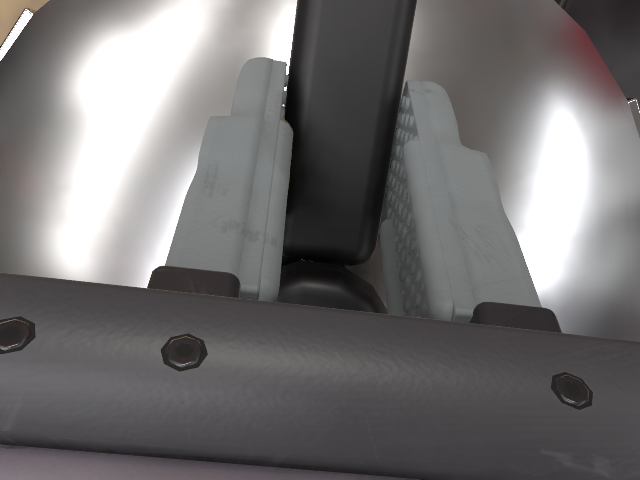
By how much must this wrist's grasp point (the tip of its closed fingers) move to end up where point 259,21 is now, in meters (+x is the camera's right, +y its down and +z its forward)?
(-0.021, -0.030, 0.013)

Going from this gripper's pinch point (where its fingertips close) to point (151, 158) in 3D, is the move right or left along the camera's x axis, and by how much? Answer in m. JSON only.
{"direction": "left", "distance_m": 0.052}

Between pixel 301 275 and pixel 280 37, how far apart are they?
70mm

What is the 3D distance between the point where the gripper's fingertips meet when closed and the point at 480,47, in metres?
0.051

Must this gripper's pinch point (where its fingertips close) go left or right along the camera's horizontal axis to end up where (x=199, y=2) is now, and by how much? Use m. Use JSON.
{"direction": "left", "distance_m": 0.038}

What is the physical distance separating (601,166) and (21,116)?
0.176 m

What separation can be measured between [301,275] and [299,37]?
0.182ft

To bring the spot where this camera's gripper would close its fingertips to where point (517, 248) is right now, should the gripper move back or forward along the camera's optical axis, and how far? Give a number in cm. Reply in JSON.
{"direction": "back", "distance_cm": 5.1}

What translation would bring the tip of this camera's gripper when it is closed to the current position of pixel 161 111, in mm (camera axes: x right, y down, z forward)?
(-49, -5, 15)

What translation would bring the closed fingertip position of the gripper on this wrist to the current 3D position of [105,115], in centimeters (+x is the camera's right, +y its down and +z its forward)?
(-6.6, -0.5, 1.7)

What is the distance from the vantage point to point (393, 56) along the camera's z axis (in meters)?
0.136

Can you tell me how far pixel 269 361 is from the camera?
0.063 metres

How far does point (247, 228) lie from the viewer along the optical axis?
93 mm

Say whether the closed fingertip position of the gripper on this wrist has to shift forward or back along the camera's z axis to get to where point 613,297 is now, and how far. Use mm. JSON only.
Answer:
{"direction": "forward", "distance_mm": 41}

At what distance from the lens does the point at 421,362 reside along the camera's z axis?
66mm

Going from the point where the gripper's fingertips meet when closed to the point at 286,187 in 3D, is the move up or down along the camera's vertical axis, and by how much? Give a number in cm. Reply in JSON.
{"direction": "down", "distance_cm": 2.1}

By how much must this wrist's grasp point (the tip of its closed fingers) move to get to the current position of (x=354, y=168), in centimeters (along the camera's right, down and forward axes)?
(0.4, 1.4, -0.9)

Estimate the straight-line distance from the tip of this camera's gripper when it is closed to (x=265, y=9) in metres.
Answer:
0.041

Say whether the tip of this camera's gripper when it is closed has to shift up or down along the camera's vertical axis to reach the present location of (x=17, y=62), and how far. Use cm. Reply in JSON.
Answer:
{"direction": "up", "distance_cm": 2.2}

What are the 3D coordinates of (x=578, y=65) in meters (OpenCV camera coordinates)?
(0.079, -0.053, 0.179)
